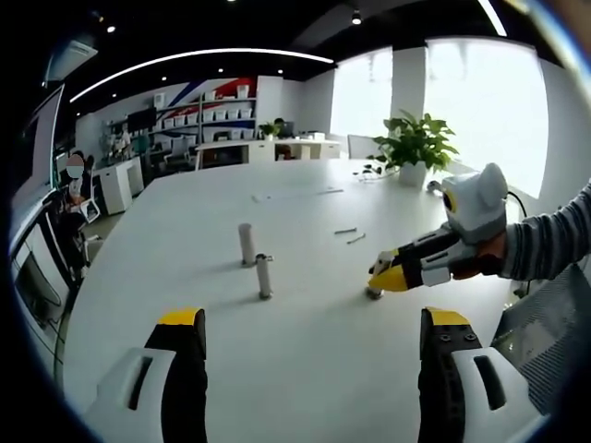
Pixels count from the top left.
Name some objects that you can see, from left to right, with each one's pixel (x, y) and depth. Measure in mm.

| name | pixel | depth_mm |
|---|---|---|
| white storage bin | [192, 118] | 3668 |
| white storage bin | [208, 115] | 3809 |
| white storage bin | [220, 114] | 3899 |
| white storage bin | [235, 134] | 4297 |
| white storage bin | [242, 89] | 3917 |
| white storage bin | [247, 134] | 4441 |
| green potted plant | [270, 130] | 2955 |
| green potted plant | [412, 147] | 706 |

